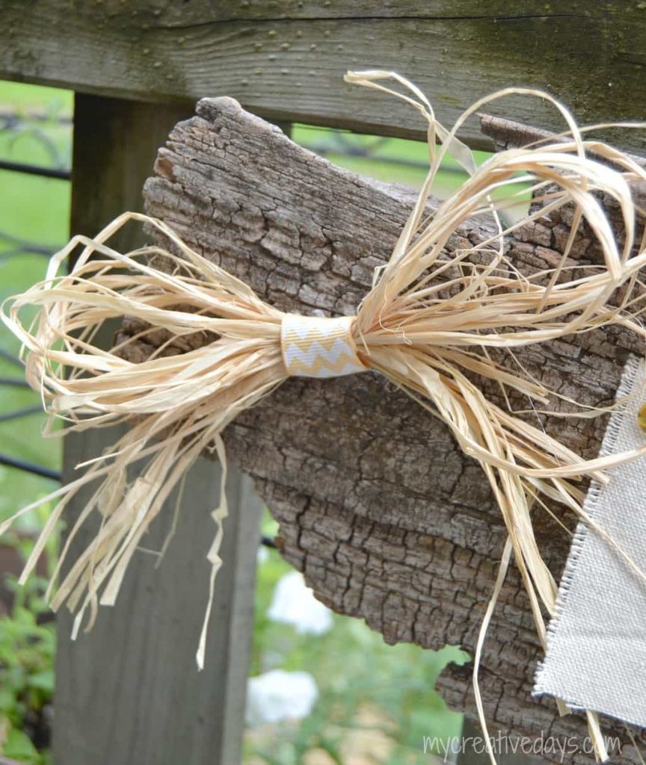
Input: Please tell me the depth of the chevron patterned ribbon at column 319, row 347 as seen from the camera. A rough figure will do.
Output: Approx. 15 inches
